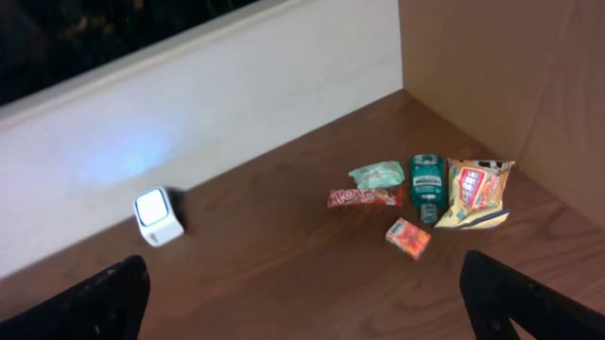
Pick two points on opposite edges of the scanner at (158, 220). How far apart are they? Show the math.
True size ≈ 14.4 cm
Edge pixels: (156, 188), (161, 246)
Size in pixels = √((161 − 156)² + (246 − 188)²) = 58 px
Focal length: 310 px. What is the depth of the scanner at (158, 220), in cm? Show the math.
Distance = focal length × true size ÷ size in pixels = 310 × 14.4 ÷ 58 = 77.0 cm
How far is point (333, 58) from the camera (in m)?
0.80
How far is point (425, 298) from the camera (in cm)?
55.5
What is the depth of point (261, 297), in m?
0.63
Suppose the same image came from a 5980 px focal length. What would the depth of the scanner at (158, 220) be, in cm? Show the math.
Distance = focal length × true size ÷ size in pixels = 5980 × 14.4 ÷ 58 = 1484.7 cm
